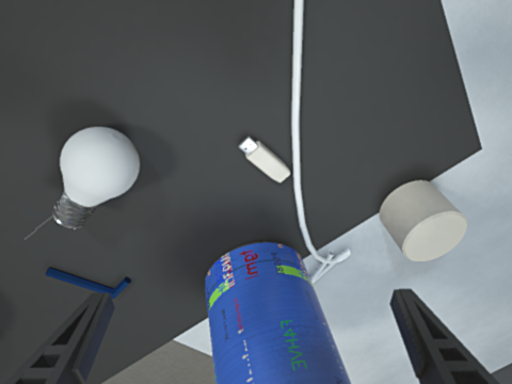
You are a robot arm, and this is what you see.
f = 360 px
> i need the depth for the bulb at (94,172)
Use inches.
6.1 in
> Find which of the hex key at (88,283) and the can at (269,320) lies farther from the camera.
The hex key
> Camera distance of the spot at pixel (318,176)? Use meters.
0.224 m
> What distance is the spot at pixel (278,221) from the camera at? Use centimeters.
24.1 cm
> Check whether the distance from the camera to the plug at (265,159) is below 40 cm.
Yep
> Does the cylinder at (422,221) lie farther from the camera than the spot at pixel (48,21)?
Yep
